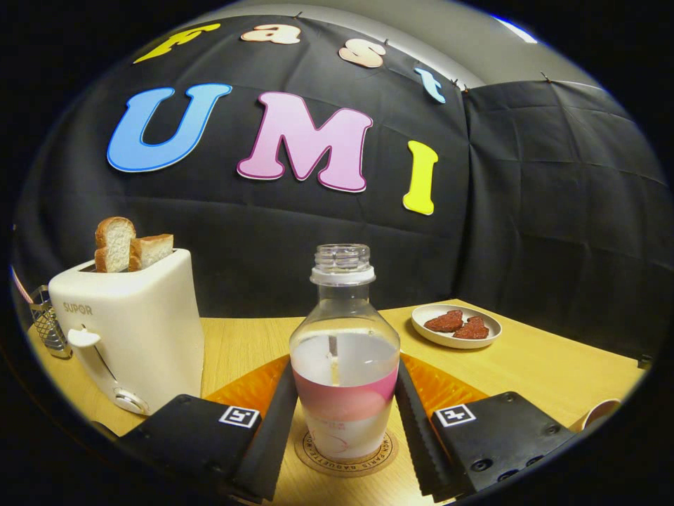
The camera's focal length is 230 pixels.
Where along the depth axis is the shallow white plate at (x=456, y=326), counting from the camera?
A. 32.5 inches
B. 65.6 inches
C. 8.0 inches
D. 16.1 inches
D
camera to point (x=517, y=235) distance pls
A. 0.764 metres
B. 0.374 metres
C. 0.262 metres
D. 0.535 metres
A
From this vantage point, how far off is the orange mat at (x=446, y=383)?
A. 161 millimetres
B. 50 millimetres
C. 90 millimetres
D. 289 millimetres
C
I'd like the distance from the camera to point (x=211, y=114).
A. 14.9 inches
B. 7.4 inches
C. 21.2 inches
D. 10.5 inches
A
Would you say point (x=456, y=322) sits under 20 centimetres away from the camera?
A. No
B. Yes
A
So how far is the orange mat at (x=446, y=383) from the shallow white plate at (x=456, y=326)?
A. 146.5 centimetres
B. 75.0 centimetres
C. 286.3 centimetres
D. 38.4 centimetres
D
